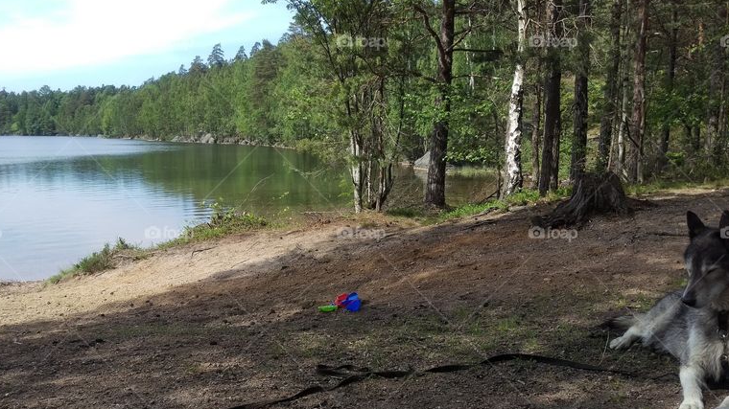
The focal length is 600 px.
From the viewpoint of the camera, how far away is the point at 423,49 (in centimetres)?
2413

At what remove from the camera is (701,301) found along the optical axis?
4.42 meters

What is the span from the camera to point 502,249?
1003 centimetres

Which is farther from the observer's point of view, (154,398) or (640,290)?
(640,290)

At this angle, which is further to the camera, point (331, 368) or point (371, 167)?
point (371, 167)

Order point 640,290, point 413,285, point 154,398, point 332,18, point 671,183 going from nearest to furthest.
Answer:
point 154,398 < point 640,290 < point 413,285 < point 671,183 < point 332,18

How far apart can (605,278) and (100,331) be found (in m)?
6.41

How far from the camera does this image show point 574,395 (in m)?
4.49

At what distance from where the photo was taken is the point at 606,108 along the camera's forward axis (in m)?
28.4

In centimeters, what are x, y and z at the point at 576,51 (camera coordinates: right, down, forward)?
(566, -412, 1632)

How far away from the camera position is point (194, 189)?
4119cm

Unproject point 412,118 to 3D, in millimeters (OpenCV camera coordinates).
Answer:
(1557, -2790, 19468)

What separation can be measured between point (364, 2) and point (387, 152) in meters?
4.81

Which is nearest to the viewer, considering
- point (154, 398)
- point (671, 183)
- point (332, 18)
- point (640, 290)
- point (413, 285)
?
point (154, 398)

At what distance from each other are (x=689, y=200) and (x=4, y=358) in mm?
12071

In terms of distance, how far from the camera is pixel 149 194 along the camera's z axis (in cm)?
3712

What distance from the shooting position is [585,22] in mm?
17066

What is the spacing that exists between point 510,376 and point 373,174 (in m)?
16.0

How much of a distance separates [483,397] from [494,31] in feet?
56.0

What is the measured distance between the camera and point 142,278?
1369 centimetres

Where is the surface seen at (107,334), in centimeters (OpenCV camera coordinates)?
(-317, 161, 729)

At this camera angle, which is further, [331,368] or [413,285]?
[413,285]

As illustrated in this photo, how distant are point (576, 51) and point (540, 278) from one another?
1040 centimetres
